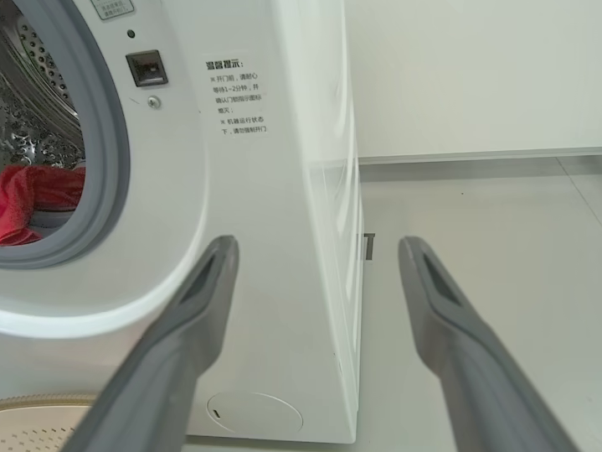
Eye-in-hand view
1. Is it more than 40 centimetres from the camera to the point at (407, 38)?
[A] Yes [B] No
[A] Yes
2. Camera distance of the point at (449, 359)?
[A] 16.5 centimetres [B] 7.7 centimetres [C] 3.6 centimetres
[B] 7.7 centimetres
3. What distance separates the point at (442, 148) from the camera?
[A] 12.8 centimetres [B] 88.8 centimetres [C] 24.5 centimetres [D] 46.6 centimetres
[B] 88.8 centimetres
